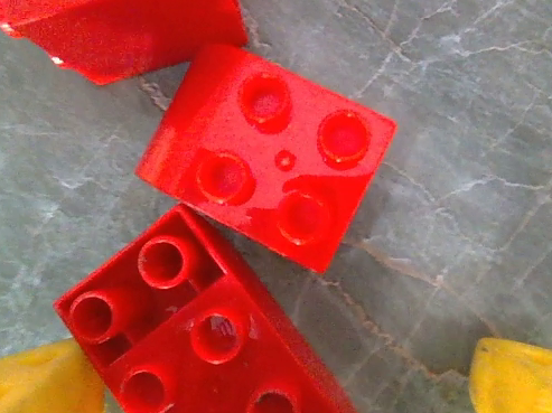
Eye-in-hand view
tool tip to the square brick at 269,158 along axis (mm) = 7
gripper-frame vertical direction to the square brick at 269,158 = up
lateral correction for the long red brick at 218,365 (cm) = left: 1.3
